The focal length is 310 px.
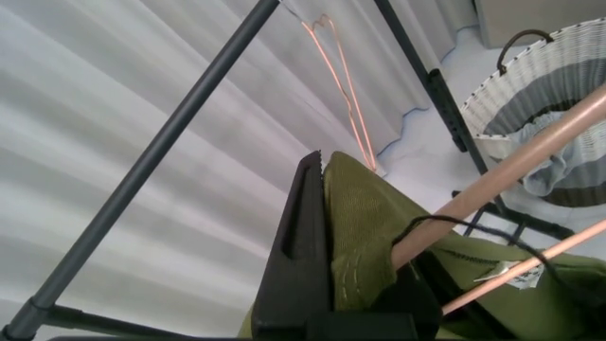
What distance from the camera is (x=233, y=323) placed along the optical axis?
133.7 centimetres

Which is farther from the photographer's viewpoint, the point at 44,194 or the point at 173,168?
the point at 173,168

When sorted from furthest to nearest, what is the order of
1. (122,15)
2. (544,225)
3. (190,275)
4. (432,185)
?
(432,185)
(190,275)
(544,225)
(122,15)

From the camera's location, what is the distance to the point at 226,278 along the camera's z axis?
1.278 meters

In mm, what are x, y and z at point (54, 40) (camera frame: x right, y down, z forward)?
(-627, -331, 769)

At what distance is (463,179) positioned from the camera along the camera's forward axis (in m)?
1.291

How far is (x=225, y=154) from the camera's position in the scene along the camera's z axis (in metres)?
1.123

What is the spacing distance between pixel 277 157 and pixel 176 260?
54.8cm

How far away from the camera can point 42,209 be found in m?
0.857

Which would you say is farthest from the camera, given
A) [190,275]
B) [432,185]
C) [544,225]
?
[432,185]

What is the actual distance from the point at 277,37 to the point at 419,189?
89.5cm

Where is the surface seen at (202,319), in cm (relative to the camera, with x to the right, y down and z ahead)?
(-40.6, 60.8, 124.4)

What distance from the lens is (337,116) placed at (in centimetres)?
137.3

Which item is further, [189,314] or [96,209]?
[189,314]

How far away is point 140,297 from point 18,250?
389mm

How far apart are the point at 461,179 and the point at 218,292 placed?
1.132 metres

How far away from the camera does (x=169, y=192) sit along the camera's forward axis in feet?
3.382

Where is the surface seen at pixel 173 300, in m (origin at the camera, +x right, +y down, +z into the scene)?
(-0.487, 0.495, 1.159)

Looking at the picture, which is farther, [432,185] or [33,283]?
[432,185]

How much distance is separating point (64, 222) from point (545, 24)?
1999 mm

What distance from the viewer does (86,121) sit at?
862 millimetres

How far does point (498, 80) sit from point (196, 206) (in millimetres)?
1067

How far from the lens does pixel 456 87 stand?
1566mm
